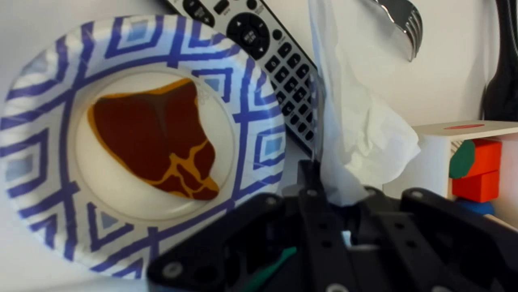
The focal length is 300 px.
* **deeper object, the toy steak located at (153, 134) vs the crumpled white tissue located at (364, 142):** the toy steak
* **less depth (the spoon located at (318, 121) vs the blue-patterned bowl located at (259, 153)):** the spoon
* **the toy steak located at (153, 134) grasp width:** 2.4in
